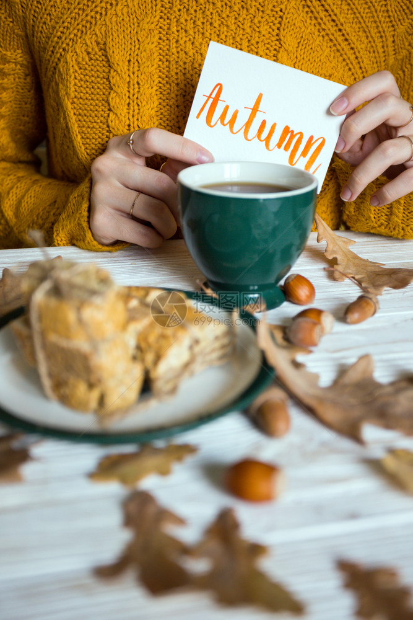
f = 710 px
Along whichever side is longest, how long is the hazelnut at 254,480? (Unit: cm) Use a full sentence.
From one end to the other, the hazelnut at 254,480 is roughly 2.5 cm.
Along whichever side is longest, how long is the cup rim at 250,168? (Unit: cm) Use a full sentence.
From one end to the other, the cup rim at 250,168 is roughly 8.9 cm.
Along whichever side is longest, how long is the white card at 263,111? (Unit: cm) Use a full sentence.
From one end to the other, the white card at 263,111 is roughly 10.7 cm.
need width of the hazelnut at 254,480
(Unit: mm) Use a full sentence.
The hazelnut at 254,480 is roughly 18 mm across.
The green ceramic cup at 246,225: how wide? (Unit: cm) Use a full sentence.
Edge to edge, the green ceramic cup at 246,225 spans 8.6 cm.
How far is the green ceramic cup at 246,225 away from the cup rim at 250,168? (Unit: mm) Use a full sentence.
distance from the green ceramic cup at 246,225 to the cup rim at 250,168 is roughly 63 mm
